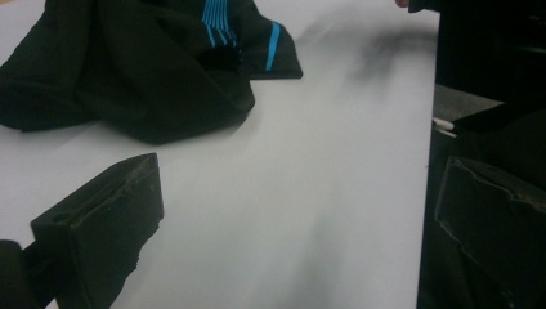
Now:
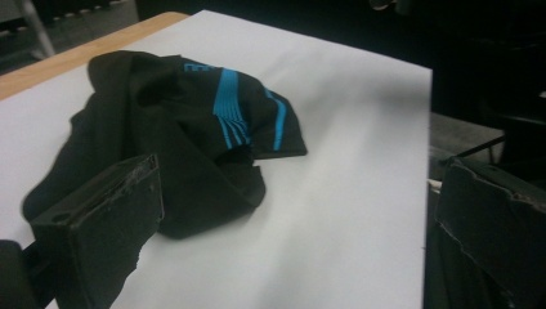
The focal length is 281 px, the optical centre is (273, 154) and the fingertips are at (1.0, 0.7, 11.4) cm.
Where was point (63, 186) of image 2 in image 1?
[18, 72]
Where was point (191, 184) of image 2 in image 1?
[168, 80]
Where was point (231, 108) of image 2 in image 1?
[219, 19]
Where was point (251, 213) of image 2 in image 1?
[238, 126]
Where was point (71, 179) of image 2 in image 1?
[28, 69]
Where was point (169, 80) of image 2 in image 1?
out of view
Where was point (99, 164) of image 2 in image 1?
[62, 55]
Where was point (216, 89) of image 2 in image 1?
[205, 3]
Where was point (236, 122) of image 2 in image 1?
[223, 29]
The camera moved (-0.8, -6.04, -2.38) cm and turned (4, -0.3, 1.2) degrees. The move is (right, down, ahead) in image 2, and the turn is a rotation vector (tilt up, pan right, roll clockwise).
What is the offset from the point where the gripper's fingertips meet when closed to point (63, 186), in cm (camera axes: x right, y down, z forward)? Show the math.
In image 1: (18, 72)
Lens distortion: small
Without the rotation = (18, 72) rotated by (-4, 0.3, -1.2) degrees = (24, 98)
Disparity in y = 98 - 186 = -88 px
Pixels from centre = 98 - 154 = -56 px
Depth = (focal length * move down - pixels from centre * move ahead) / disparity = (281 * (-6.04) - (-56) * (-2.38)) / (-88) = (-1697.24 - 133.28) / (-88) = -1830.52 / (-88) = 20.8 cm
Right of the camera: about -15.7 cm
Down from the camera: about 2.3 cm
From the fingertips = (right, down, depth) - fingertips = (-15.7, 2.3, 20.8) - (1.0, 0.7, 11.4) = (-16.7, 1.6, 9.4) cm
Between the fingers? no
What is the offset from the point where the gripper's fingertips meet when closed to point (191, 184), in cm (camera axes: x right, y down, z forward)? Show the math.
In image 1: (168, 80)
Lens distortion: small
Without the rotation = (168, 80) rotated by (-4, 0.3, -1.2) degrees = (170, 103)
Disparity in y = 103 - 184 = -81 px
Pixels from centre = 103 - 154 = -51 px
Depth = (focal length * move down - pixels from centre * move ahead) / disparity = (281 * (-6.04) - (-51) * (-2.38)) / (-81) = (-1697.24 - 121.38) / (-81) = -1818.62 / (-81) = 22.5 cm
Right of the camera = (x - centre x) * depth / focal length = (191 - 273) * 22.5 / 281 = -6.6 cm
Down from the camera = (y - centre y) * depth / focal length = (184 - 154) * 22.5 / 281 = 2.4 cm
From the fingertips = (right, down, depth) - fingertips = (-6.6, 2.4, 22.5) - (1.0, 0.7, 11.4) = (-7.6, 1.7, 11.1) cm
Between the fingers? no
